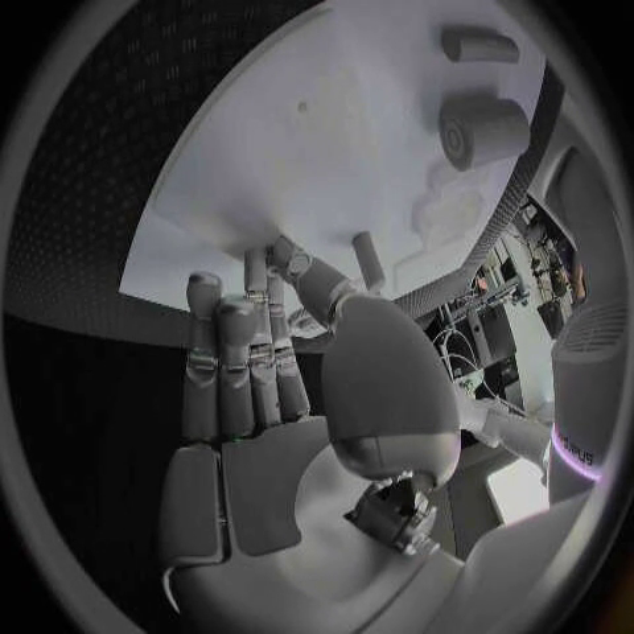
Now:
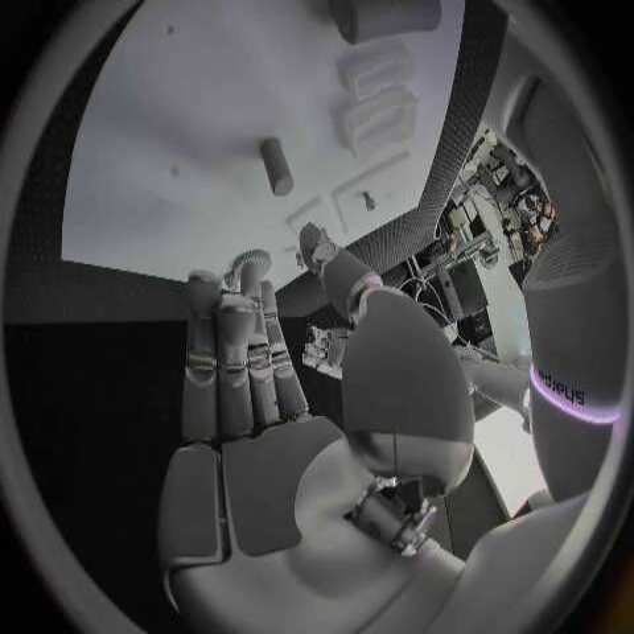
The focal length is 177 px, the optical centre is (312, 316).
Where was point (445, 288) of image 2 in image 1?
[475, 333]
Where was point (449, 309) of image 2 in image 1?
[478, 356]
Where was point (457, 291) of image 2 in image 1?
[487, 337]
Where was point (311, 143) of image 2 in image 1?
[390, 230]
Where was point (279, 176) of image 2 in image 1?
[376, 278]
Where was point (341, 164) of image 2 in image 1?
[408, 244]
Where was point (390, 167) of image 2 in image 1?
[446, 245]
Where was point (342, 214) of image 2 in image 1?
[397, 279]
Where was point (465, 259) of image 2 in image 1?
[495, 303]
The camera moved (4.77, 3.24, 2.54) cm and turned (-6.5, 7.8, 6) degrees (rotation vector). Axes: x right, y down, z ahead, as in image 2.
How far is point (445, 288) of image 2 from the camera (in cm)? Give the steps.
Same point in image 1: (475, 333)
Lens distortion: too large to triangulate
Estimated depth ≈ 107.8 cm
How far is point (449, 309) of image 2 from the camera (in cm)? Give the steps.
Same point in image 1: (478, 356)
Lens distortion: too large to triangulate
Estimated depth ≈ 105.4 cm
